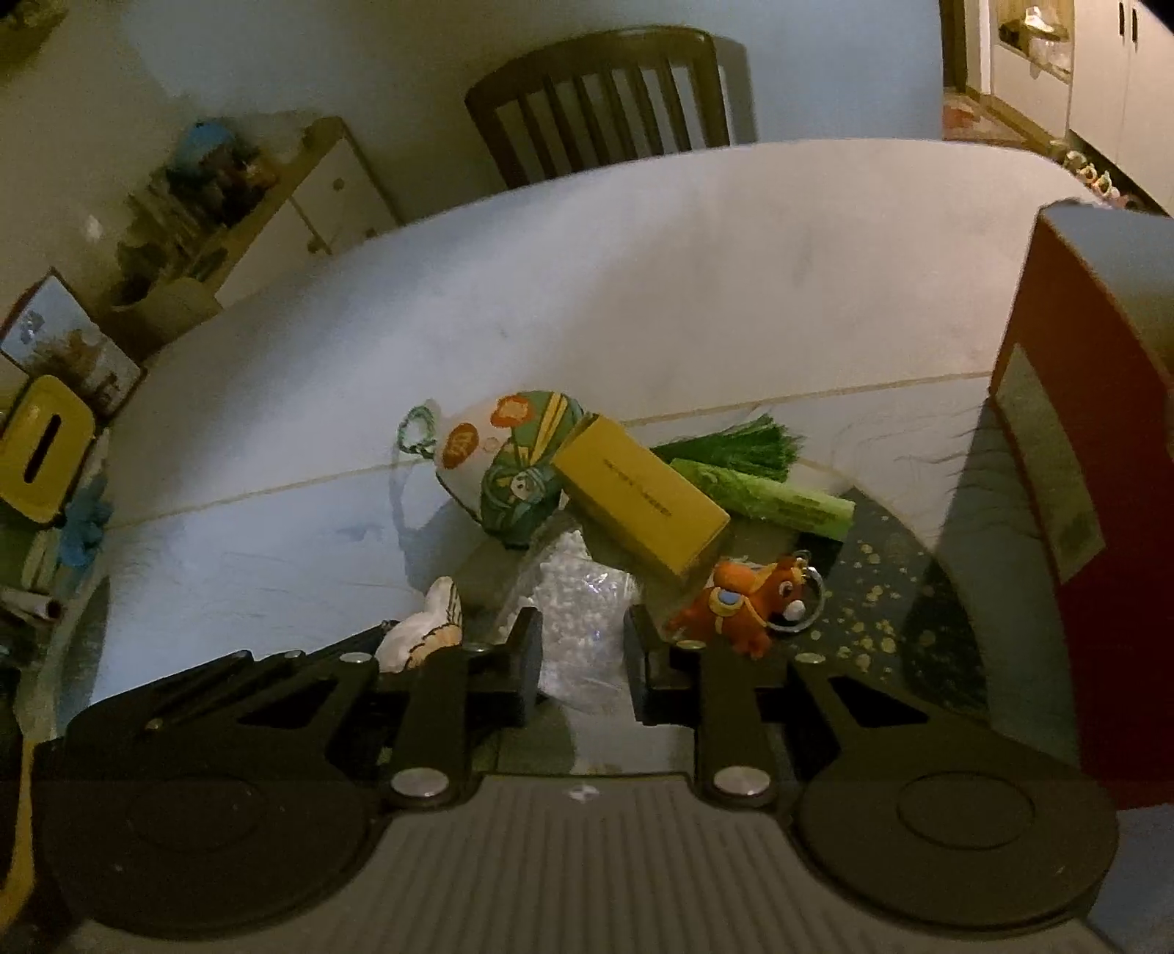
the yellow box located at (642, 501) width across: 33mm.
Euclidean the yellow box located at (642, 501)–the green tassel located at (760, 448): 67mm.
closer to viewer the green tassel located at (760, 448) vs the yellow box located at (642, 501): The yellow box.
